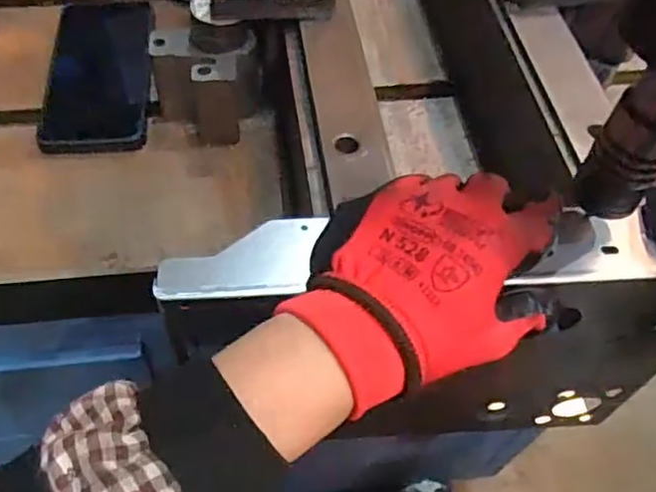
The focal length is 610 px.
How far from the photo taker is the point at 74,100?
46.7 centimetres

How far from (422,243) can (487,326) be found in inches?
1.81

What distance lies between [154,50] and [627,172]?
0.311m

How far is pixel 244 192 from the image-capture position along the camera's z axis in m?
0.438

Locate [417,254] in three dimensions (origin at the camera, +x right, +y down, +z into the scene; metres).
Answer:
(0.037, 0.004, 0.260)

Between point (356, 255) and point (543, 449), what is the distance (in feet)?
3.099

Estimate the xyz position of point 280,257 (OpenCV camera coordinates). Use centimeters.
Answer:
(-2.5, 0.6, 31.4)

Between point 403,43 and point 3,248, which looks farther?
point 403,43

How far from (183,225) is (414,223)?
201mm

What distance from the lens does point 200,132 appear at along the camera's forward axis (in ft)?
1.510

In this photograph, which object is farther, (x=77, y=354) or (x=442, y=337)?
(x=77, y=354)

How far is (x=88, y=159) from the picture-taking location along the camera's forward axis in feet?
1.462

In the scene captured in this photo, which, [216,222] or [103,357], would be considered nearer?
[216,222]

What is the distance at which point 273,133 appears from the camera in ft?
1.550

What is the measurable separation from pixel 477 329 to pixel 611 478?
918mm

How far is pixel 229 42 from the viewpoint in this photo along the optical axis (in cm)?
43.7

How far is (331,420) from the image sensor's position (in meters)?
0.239

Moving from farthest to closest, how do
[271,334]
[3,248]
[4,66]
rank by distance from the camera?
[4,66] → [3,248] → [271,334]

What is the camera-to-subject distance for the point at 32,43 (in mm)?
529

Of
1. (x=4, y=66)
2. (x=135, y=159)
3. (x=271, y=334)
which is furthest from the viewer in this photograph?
(x=4, y=66)

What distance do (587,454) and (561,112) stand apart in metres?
0.839

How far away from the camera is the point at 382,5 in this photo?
22.54 inches

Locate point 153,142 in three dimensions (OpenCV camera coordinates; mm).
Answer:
(-131, -77, 457)
